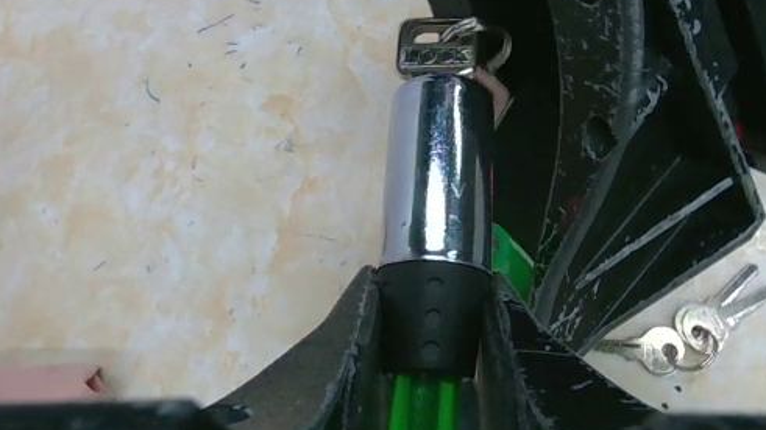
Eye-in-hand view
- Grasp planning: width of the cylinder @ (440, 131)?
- 2.0 centimetres.
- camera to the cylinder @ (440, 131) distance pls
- 12.9 centimetres.
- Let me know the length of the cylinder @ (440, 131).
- 3.6 centimetres.
